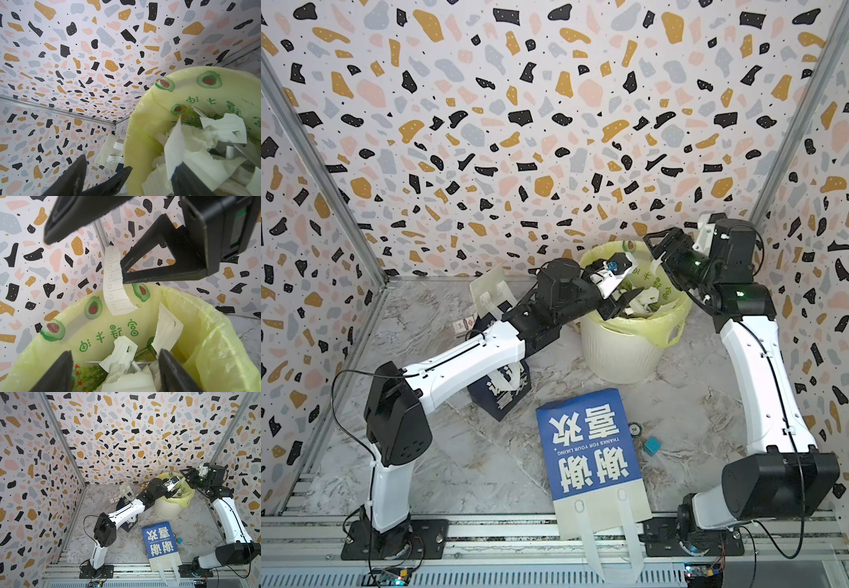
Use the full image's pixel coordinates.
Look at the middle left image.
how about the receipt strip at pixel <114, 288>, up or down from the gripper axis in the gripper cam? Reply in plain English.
For the jaws to point directly at the receipt strip at pixel <114, 288>, the camera frame direction is up.
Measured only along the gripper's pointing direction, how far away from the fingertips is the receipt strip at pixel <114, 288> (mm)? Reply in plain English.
Measured along the approach axis, the fingertips are short of the receipt strip at pixel <114, 288> by 45 mm.
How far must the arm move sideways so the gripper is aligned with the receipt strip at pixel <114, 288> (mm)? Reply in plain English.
Measured sideways from the fingers, the position of the receipt strip at pixel <114, 288> is 1 mm left.
